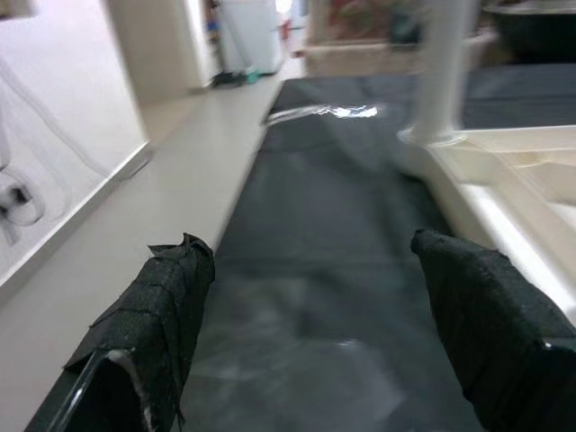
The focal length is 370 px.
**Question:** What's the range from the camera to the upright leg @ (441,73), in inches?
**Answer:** Depth: 13.2 in.

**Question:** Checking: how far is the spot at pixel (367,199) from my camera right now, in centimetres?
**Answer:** Somewhere near 35.2 cm.

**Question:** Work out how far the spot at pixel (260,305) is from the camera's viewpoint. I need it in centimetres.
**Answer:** The spot at pixel (260,305) sits about 24.8 cm away.

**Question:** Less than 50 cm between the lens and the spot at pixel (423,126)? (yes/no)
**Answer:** yes

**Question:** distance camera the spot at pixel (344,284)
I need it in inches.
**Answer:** Around 10.2 in.

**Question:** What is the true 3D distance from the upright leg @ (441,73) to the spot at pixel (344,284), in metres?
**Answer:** About 0.223 m apart.

